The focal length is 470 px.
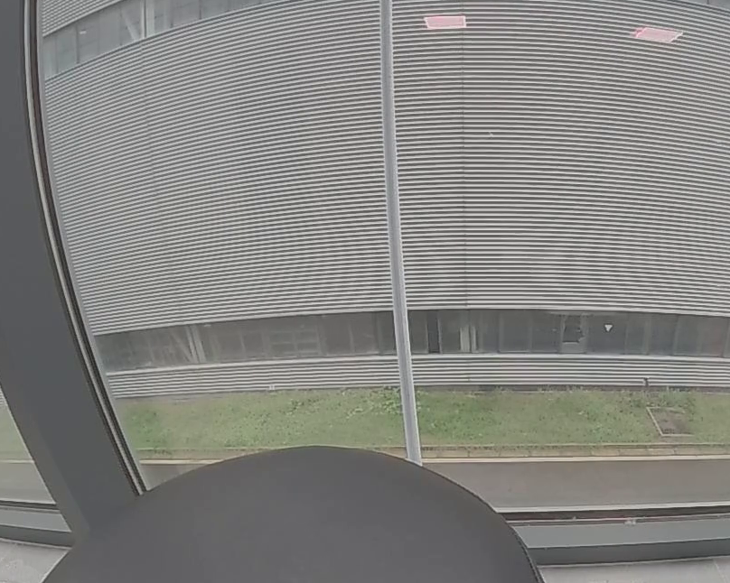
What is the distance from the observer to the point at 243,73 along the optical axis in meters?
0.690

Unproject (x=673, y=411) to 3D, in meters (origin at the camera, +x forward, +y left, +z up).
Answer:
(0.637, -0.495, -0.172)

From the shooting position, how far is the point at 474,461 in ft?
2.425

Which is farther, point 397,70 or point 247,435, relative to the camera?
point 247,435

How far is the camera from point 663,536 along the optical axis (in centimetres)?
61.7

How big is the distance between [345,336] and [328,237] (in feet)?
0.491

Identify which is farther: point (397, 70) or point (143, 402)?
point (143, 402)

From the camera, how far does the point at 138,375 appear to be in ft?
2.815

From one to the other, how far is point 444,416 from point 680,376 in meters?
0.394

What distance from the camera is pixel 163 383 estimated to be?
0.848 meters

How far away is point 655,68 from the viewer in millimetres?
556

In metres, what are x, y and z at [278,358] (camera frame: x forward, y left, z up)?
(0.781, 0.141, -0.104)

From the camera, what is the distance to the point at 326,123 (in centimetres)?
67.9

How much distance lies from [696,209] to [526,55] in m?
0.314

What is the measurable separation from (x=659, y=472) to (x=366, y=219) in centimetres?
63.8

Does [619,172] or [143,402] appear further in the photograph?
[143,402]

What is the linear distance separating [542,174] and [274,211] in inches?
14.92

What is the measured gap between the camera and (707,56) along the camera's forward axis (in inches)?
20.92

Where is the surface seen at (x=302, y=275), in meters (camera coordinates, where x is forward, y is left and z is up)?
(0.737, 0.093, 0.025)

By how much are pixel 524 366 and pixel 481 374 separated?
0.226ft

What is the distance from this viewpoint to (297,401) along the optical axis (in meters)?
0.791
